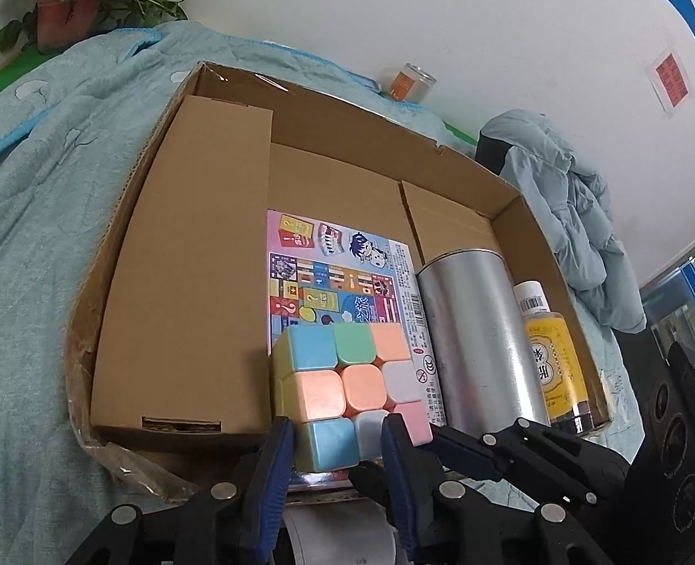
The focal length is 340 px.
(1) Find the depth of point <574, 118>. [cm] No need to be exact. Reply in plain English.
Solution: The estimated depth of point <574, 118> from the camera is 86 centimeters.
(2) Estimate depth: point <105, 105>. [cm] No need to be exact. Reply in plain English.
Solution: Looking through the camera, point <105, 105> is about 29 centimeters away.
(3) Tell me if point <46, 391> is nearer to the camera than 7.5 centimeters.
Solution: No
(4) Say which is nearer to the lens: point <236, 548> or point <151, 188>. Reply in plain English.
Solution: Comparing how far point <236, 548> and point <151, 188> are from the camera, the nearer is point <236, 548>.
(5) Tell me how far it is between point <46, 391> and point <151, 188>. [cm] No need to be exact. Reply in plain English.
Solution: The estimated distance from point <151, 188> to point <46, 391> is 14 centimeters.
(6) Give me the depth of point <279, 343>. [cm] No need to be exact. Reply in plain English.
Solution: The camera is separated from point <279, 343> by 14 centimeters.
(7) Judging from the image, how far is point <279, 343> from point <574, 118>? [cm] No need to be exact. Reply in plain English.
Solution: The distance from point <279, 343> to point <574, 118> is 122 centimeters.
